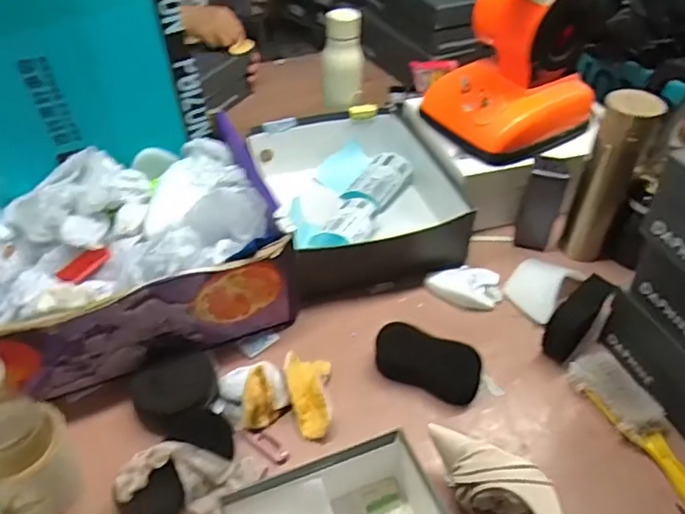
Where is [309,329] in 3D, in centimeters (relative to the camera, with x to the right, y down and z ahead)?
(-4.3, 9.3, 75.4)

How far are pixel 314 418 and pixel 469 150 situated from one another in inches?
17.15

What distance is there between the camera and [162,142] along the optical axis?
32.21 inches

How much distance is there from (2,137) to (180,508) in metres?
0.51

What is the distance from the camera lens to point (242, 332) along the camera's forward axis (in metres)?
0.71

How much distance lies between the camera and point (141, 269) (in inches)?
25.76

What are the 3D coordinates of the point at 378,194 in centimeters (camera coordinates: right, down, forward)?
(5.5, -9.7, 91.1)

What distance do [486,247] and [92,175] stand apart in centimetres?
55.6

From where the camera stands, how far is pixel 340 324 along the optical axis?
0.76 metres

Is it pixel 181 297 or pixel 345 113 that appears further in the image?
pixel 345 113

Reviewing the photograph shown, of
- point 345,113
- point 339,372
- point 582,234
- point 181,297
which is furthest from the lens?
point 345,113

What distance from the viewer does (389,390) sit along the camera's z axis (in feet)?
2.21

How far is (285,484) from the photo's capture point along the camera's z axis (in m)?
0.52

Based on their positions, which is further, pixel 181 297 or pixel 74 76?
pixel 74 76

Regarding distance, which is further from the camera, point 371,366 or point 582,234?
point 582,234

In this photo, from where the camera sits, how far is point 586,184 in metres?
0.78

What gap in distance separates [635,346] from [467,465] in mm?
269

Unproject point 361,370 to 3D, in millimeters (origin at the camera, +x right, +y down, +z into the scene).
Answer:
(22, 135, 698)

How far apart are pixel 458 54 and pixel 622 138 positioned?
435mm

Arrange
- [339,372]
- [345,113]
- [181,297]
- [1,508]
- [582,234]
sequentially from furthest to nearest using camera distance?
[345,113], [582,234], [339,372], [181,297], [1,508]

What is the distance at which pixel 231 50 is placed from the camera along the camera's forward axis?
110.6 cm

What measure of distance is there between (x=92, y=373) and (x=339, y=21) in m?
0.62

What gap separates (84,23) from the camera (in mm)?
691
